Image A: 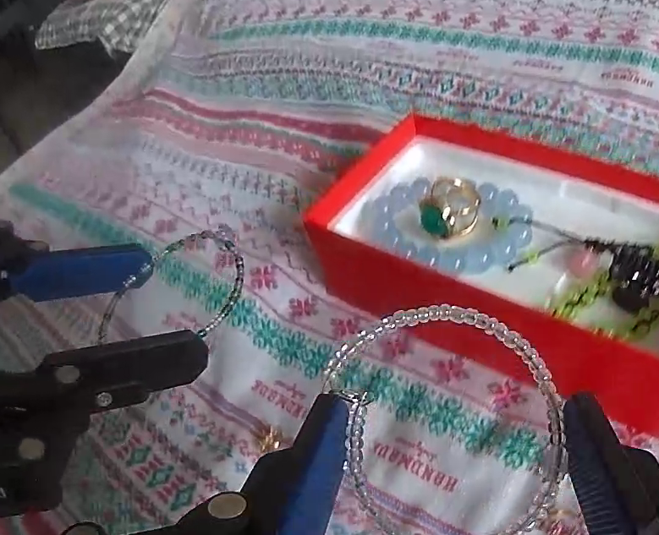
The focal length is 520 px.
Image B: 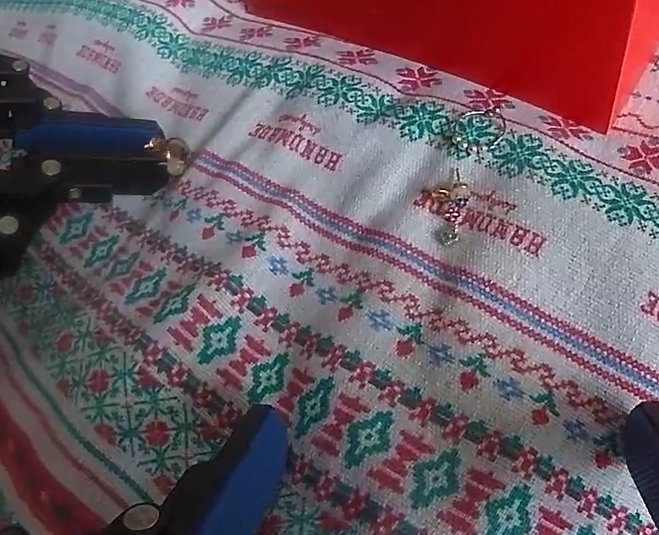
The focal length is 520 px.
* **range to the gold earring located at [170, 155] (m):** 0.185
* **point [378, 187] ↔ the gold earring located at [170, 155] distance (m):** 0.082
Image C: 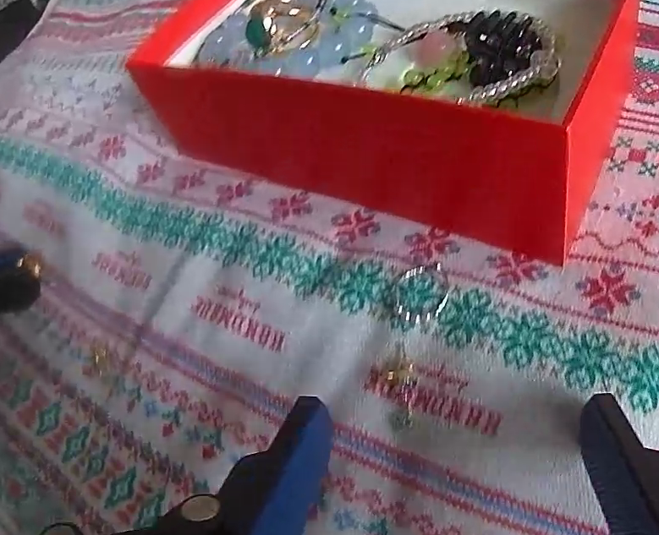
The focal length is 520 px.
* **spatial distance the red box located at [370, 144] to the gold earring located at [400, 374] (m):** 0.065
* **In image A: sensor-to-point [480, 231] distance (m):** 0.222
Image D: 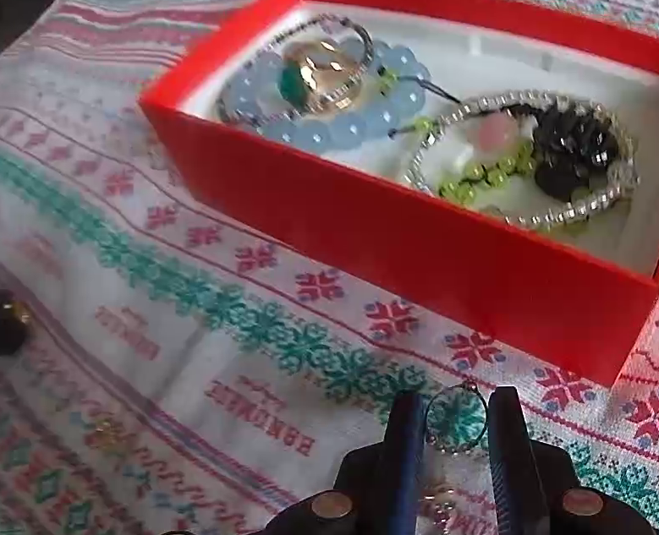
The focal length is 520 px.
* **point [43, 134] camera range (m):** 0.255
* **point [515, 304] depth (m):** 0.122
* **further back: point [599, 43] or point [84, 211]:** point [84, 211]
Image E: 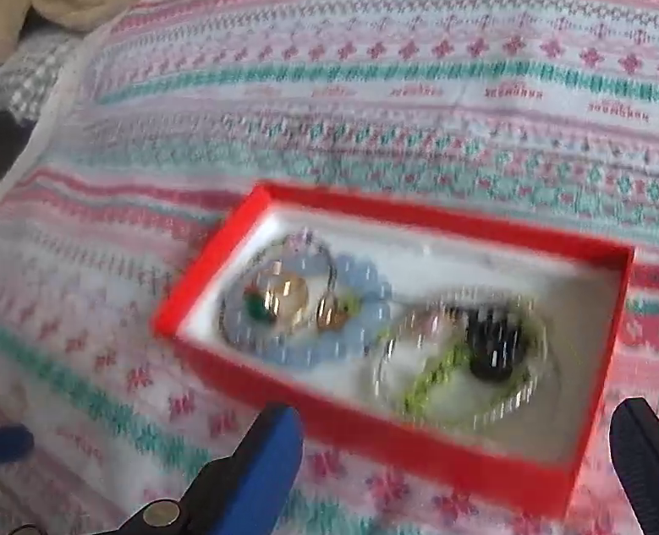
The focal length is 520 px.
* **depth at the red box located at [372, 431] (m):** 0.168
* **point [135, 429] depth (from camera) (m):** 0.238
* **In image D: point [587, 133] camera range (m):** 0.121
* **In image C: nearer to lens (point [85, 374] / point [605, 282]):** point [605, 282]
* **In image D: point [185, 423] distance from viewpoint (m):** 0.158
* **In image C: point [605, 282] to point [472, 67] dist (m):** 0.078
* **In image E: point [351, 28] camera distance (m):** 0.417
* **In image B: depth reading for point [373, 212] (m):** 0.152
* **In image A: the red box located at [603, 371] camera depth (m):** 0.165
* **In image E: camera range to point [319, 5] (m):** 0.446
